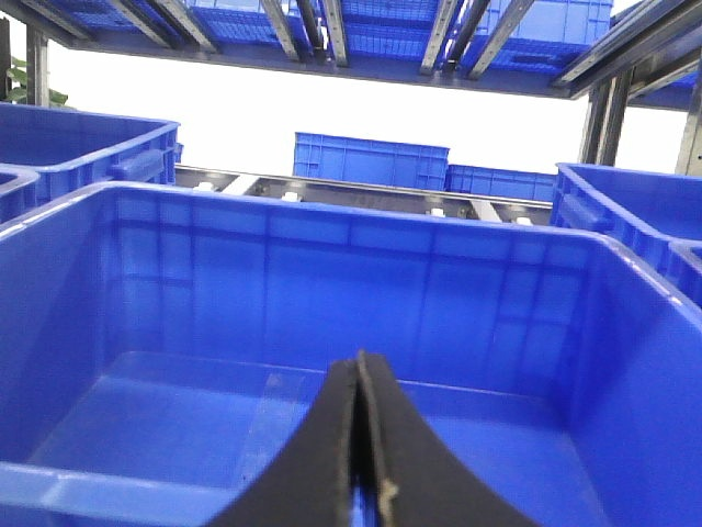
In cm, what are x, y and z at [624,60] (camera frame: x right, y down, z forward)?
(83.1, -56.9, 163.6)

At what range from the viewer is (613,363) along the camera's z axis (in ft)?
1.299

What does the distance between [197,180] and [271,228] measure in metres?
0.720

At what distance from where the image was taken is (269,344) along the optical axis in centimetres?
49.5

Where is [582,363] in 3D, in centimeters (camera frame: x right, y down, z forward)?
(19.2, 9.2, 44.5)

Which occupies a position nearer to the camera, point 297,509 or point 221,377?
point 297,509

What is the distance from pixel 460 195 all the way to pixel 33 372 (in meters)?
0.933

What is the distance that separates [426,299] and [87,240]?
279 millimetres

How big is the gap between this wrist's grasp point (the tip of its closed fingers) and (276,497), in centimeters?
5.1

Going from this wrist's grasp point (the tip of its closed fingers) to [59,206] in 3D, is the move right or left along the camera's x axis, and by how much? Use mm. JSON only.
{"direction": "left", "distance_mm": 207}

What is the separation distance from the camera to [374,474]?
80 millimetres

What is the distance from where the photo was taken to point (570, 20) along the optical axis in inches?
64.64

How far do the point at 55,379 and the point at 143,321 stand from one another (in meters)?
0.104

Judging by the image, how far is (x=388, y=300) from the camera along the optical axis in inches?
18.53

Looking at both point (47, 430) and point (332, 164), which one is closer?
point (47, 430)

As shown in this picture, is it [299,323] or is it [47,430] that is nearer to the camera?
[47,430]

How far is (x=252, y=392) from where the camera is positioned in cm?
46.9

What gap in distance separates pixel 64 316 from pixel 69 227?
6.5cm

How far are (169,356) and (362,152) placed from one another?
42.86 inches

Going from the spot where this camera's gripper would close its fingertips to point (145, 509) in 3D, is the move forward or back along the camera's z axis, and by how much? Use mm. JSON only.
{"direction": "forward", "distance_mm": 88}

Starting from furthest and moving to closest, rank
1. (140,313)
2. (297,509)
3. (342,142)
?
(342,142) → (140,313) → (297,509)

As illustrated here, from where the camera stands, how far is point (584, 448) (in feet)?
1.393

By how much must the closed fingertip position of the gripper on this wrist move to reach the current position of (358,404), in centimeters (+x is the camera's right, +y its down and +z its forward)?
(-0.1, -0.5, -2.2)

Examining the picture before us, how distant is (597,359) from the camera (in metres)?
0.422

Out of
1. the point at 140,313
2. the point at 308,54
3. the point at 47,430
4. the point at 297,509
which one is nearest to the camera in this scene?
the point at 297,509

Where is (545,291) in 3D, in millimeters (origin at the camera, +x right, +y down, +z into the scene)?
(168, 34, 460)

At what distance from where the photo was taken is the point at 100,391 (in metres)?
0.448
